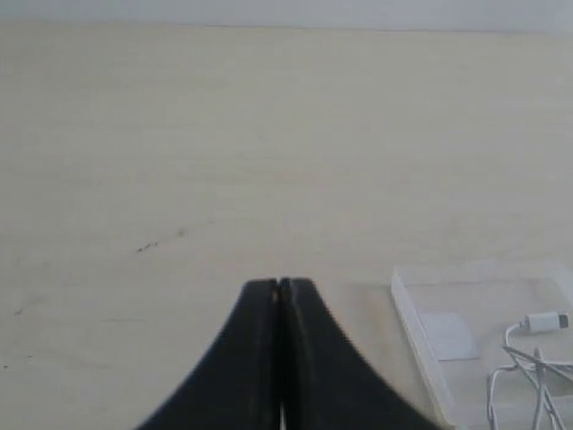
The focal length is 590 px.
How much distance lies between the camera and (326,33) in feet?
2.20

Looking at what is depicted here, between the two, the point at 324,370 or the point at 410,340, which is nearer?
the point at 324,370

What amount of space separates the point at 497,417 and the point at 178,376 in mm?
160

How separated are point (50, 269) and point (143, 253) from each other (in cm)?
5.5

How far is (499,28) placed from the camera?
2.270 feet

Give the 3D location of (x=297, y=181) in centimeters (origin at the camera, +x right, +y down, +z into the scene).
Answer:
(0.8, -2.6, 44.7)

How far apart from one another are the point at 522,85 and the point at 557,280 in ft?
0.93

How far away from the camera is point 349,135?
504 millimetres

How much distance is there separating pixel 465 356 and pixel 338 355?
27.2 cm

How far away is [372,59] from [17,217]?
39.3cm

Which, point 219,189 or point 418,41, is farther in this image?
point 418,41

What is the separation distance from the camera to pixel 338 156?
477 mm

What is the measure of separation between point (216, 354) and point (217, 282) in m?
0.28

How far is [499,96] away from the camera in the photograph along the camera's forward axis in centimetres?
58.2

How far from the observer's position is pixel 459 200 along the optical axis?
0.45m

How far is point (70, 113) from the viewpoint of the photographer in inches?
19.37

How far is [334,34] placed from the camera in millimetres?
668

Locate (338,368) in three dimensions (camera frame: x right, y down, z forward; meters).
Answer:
(0.007, 0.021, 0.085)

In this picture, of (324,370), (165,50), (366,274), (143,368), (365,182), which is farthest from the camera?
(165,50)

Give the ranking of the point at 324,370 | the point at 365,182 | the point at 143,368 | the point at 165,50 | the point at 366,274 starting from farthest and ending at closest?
the point at 165,50 → the point at 365,182 → the point at 366,274 → the point at 143,368 → the point at 324,370

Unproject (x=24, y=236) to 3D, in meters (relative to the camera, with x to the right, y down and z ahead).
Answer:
(-0.164, 0.013, 0.376)

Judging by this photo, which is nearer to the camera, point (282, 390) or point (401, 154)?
point (282, 390)

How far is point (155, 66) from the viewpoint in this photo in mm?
570
